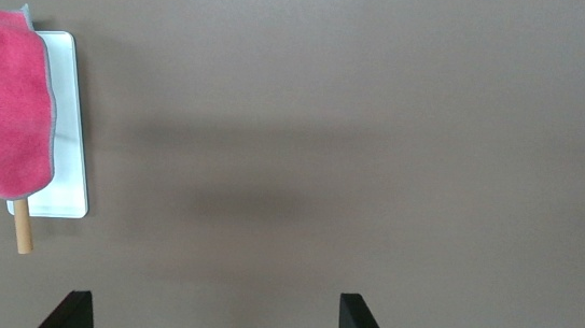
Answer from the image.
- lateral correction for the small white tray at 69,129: left
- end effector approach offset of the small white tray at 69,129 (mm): 363
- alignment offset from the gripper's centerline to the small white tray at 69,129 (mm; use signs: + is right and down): -210, -48
